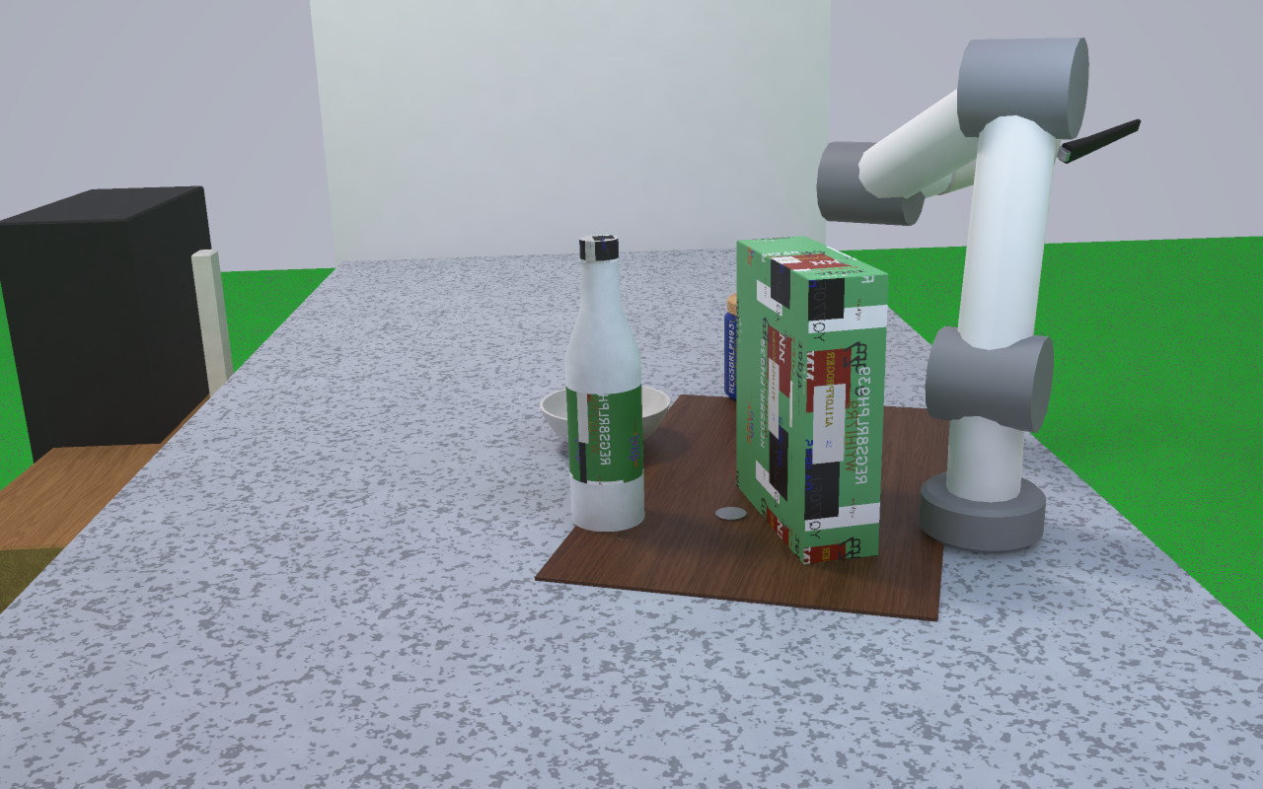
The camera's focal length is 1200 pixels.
Operator: Estimate the distance from the camera to the bottle @ [604, 398]. Give it in centimeters. Just the number.
Robot: 92.8
Operator: How much distance separates the camera from the coin @ [730, 514] in centimeters? Just the number.
Robot: 98.3
Operator: What is the distance between the point at [964, 498] and the box @ [811, 394], measured point to point in centimeters? Just the number.
Robot: 16.1
Operator: Tell me the distance from the camera to the point at [1002, 202]. Give it in centimeters. Just the number.
Robot: 86.8
Operator: Estimate the camera's range to the point at [888, 151]. Give it in centimeters. Just the number.
Robot: 100.1
